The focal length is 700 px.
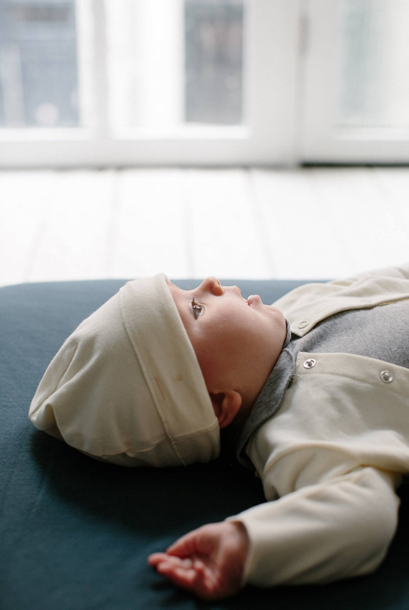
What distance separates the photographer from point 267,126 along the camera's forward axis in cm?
255

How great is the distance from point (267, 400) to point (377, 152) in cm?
186

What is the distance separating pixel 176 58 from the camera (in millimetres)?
2617

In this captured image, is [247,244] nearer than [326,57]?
Yes

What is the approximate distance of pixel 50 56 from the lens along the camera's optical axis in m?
2.62

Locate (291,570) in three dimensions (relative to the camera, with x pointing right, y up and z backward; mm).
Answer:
(91, -278, -736)

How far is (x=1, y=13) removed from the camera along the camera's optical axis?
8.48 feet

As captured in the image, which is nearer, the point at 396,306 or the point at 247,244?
the point at 396,306

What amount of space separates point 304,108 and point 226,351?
1.82m

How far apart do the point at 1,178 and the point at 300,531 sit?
2.08m

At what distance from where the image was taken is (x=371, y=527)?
74 cm

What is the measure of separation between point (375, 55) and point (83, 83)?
105 centimetres

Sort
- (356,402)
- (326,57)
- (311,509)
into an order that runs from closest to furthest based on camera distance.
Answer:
(311,509)
(356,402)
(326,57)

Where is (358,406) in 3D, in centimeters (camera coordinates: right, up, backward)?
(19, -13, -88)

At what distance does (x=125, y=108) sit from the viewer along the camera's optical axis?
8.58 ft

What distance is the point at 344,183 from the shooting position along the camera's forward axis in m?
2.45

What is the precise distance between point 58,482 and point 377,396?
427mm

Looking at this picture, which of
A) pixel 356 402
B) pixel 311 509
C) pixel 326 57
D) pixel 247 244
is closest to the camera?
pixel 311 509

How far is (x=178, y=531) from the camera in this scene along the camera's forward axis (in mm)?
840

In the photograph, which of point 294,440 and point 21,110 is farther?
point 21,110

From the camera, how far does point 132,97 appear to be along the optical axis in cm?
263

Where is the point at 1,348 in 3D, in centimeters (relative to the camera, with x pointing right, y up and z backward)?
(-34, -7, -119)

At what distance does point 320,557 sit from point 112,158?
2.09 m
